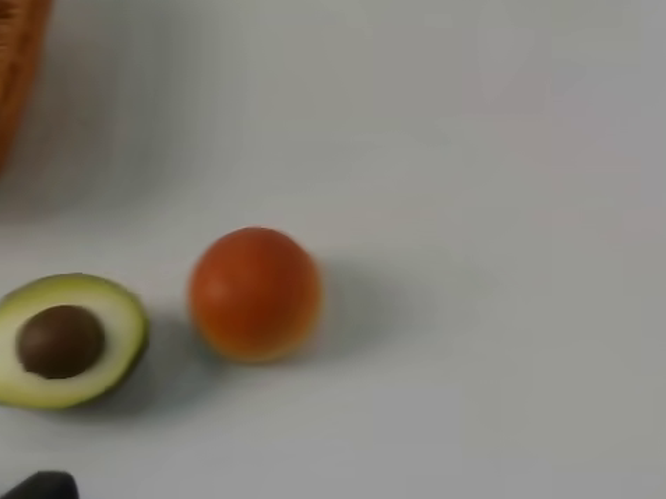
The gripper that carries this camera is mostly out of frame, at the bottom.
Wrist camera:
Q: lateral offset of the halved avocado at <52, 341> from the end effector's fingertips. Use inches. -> Left by 5.8 inches
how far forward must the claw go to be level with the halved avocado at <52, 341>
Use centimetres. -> 24.4 centimetres
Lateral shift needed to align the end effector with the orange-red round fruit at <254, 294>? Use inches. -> Left by 2.2 inches
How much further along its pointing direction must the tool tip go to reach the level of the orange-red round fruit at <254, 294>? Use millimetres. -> 259 millimetres
